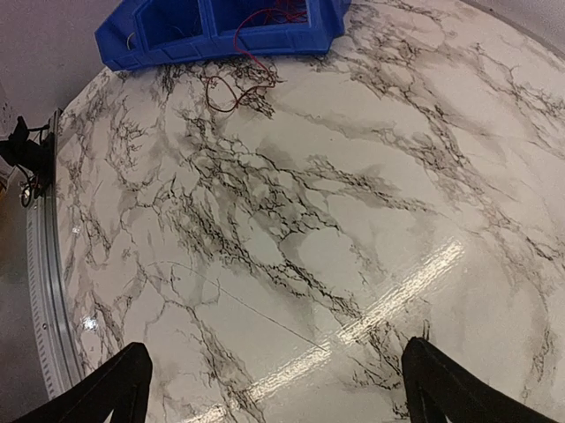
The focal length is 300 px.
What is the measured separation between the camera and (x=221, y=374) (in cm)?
24.0

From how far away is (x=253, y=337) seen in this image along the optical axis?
0.799 ft

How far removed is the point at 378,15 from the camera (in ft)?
1.095

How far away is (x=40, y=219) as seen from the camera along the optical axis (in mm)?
480

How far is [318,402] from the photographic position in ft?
0.666

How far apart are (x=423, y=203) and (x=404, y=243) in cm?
3.8

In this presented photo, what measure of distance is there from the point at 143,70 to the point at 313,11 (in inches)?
15.39

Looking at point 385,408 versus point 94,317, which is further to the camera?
point 94,317

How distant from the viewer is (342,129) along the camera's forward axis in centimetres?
28.6

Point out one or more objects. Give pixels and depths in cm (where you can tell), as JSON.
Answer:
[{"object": "bin", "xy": [220, 39], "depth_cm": 34.6}, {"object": "hair-thin wire", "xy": [247, 304]}]

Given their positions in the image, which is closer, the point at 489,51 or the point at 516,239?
the point at 516,239

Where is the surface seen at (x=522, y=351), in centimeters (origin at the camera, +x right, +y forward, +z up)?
(18.3, 15.7, -10.5)

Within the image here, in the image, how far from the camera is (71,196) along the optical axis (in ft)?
1.473

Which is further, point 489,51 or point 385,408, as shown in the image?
point 489,51

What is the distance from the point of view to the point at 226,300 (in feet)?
0.873

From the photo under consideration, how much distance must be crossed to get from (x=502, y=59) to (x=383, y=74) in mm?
145

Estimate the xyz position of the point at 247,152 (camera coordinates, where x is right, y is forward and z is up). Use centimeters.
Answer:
(-2.9, 32.1, 6.1)

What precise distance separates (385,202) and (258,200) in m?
0.119
